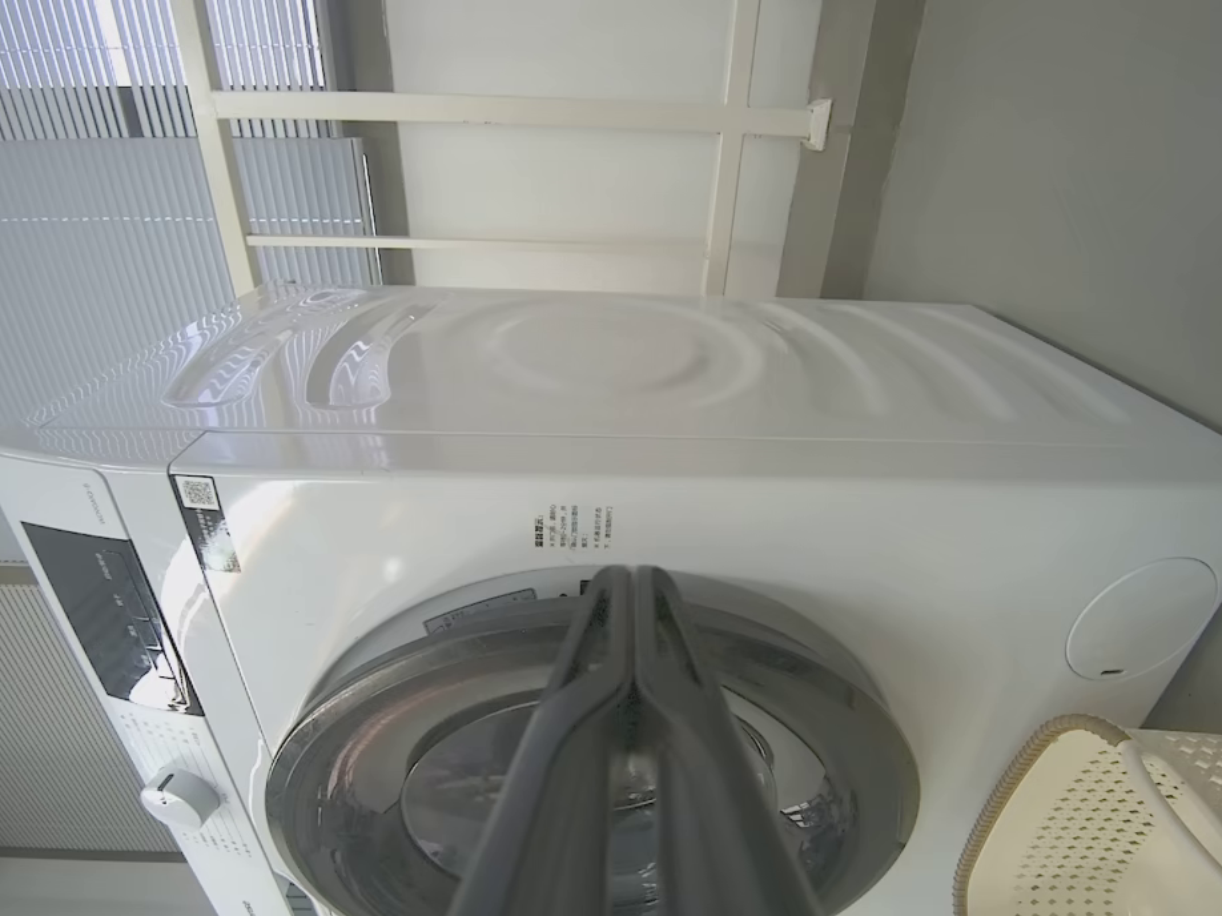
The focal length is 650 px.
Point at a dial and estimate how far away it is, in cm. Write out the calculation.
Location: (177, 799)
Opposite edges: (157, 777), (205, 821)
Apparent size = sqrt((205 - 157)^2 + (821 - 777)^2) = 65 px
Physical size ≈ 4.9 cm
Distance = focal length * physical size / apparent size = 650 * 4.9 / 65 = 49.0 cm
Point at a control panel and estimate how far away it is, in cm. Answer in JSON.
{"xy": [101, 605], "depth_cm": 39.6}
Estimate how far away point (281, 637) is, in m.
0.404
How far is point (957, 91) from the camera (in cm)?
75.8
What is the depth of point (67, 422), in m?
0.389
